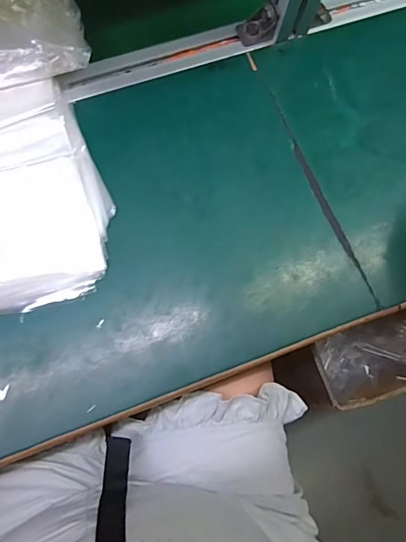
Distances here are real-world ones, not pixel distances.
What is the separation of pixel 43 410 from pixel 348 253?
293mm

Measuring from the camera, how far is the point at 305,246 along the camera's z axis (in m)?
0.38

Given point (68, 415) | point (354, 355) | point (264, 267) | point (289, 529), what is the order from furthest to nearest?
point (354, 355) > point (289, 529) > point (264, 267) > point (68, 415)

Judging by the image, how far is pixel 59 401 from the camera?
0.33 metres

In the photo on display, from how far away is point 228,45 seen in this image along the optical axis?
417mm

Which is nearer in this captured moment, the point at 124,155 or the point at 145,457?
the point at 124,155

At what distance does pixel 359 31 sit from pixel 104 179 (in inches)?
12.97

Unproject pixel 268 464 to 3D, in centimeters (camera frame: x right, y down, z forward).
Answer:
(6.9, 20.7, 46.4)

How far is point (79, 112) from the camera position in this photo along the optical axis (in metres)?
0.38

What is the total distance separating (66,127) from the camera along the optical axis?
1.193 ft

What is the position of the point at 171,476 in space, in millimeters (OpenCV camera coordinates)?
(-35, 214, 446)

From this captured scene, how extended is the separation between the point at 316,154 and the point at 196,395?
11.17 inches

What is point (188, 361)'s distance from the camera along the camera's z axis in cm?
34.4

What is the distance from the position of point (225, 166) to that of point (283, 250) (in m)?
0.10

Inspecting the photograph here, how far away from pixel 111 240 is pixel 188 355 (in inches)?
4.73

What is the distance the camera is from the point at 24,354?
0.33m

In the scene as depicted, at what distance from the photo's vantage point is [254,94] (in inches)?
15.78

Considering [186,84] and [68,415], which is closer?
[68,415]

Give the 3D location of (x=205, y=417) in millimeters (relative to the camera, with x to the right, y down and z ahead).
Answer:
(2, 154, 448)

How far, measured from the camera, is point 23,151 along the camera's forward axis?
349 mm

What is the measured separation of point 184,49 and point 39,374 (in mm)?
363

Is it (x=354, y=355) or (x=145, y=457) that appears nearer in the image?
(x=145, y=457)

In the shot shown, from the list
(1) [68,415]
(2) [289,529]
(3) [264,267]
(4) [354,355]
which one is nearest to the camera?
(1) [68,415]
